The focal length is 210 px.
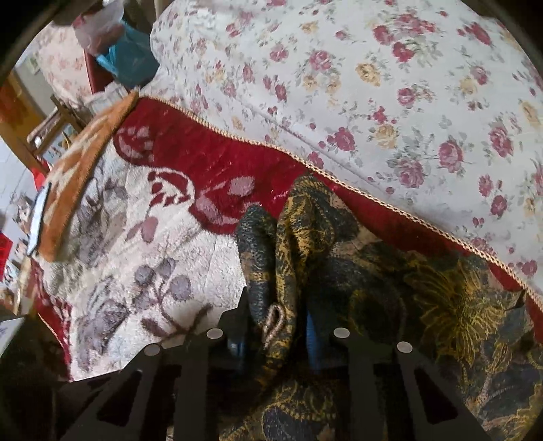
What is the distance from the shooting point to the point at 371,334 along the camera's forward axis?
0.109 metres

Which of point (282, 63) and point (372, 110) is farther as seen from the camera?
point (282, 63)

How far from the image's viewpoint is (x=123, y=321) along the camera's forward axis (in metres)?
0.167

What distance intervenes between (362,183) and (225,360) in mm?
209

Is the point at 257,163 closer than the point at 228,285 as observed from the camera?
No

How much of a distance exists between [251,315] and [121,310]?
174mm

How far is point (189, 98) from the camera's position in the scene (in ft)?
1.047

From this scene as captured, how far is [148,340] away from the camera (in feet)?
0.496

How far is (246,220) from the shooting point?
0.114 m

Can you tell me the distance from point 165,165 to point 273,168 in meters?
0.194

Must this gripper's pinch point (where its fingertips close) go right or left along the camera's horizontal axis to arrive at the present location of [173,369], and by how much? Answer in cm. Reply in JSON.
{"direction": "left", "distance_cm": 3.7}

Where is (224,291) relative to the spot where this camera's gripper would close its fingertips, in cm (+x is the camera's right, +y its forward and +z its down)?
(-4.1, 3.6, 0.6)

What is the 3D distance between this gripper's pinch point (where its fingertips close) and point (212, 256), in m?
0.085

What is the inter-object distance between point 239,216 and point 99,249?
10.22 inches

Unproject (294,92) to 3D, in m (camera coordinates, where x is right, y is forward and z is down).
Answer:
(0.024, 0.196, -0.169)

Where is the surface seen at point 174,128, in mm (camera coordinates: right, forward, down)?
(-173, 302, -197)

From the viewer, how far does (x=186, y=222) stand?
208mm

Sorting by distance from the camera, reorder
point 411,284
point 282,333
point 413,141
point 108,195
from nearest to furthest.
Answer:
point 282,333
point 411,284
point 413,141
point 108,195

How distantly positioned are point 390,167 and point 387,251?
0.298 ft

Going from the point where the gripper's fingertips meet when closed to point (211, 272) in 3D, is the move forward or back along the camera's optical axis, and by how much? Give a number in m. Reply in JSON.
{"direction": "forward", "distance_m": 0.049}

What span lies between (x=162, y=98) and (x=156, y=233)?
0.311 metres

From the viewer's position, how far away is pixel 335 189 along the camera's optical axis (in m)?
0.220

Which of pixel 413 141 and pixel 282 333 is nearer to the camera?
pixel 282 333

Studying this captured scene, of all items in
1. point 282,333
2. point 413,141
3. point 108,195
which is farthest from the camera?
point 108,195

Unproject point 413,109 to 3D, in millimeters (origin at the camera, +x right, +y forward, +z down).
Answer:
(125, 127, -115)

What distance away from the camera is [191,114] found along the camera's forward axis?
0.313 m

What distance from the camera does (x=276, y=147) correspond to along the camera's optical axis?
25.9 cm
